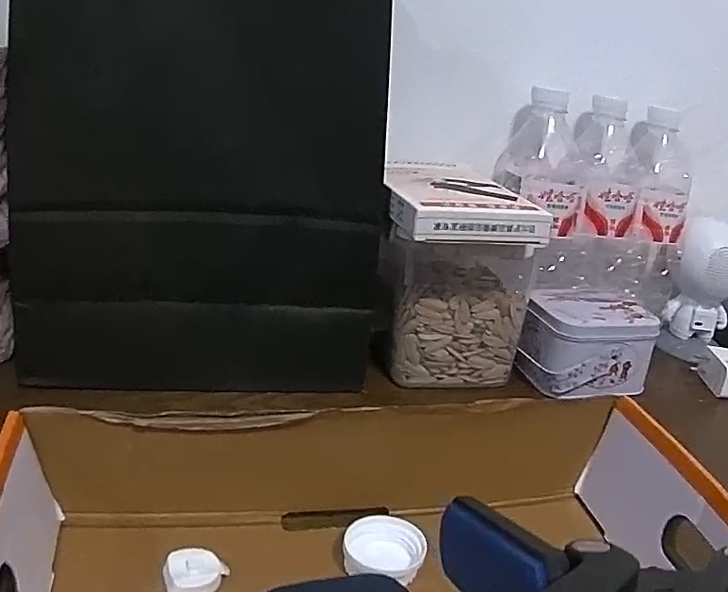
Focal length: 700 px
1. What's the depth of the spot at (443, 276) in this frame? No need to be exact. Tell me briefly.
Approximately 50cm.
2. How far into the scene is the spot at (357, 179), counting from the camera? No need to be exact. Tell me briefly.
Roughly 46cm from the viewpoint.
3. Estimate depth: the spot at (469, 435). No need to be exact. Tell me briefly.
Estimated at 36cm.
4. What's the range from the camera to the spot at (671, 498)? No need to be exact. Tell me briefly.
Looks like 33cm.
5. what is distance of the spot at (330, 498) to the camera
No need to be exact. Tell me briefly.
Looks like 36cm.
6. Check if the spot at (10, 305) is closer to camera than the spot at (201, 452).
no
